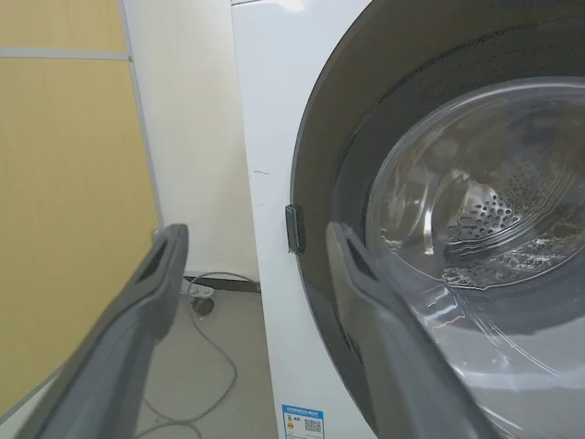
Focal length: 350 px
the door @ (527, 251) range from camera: 0.46 m
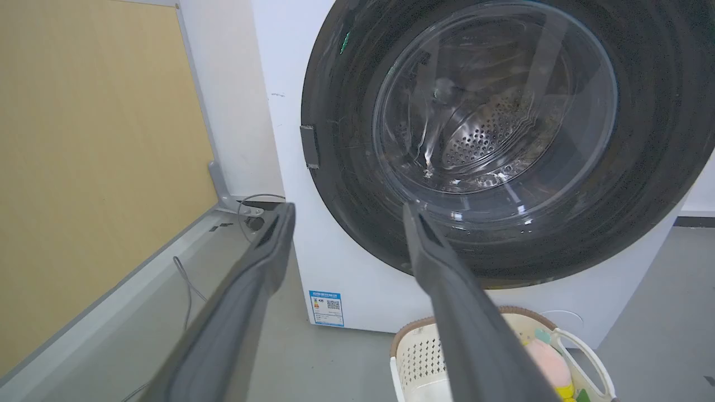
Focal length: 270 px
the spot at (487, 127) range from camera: 0.41 m
